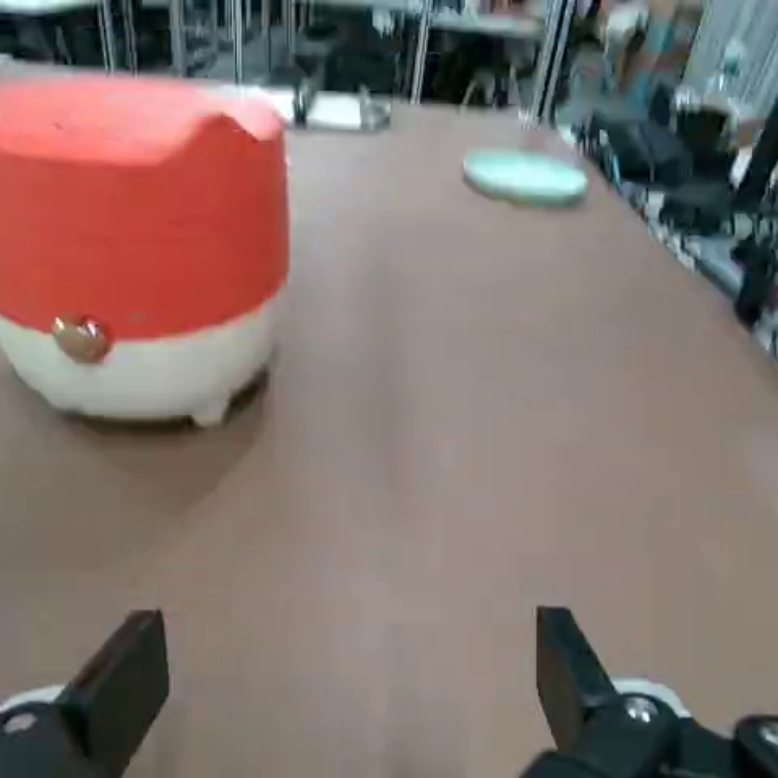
Question: How far is the fingertip position from the cooker (centimeters)?
Answer: 22.9

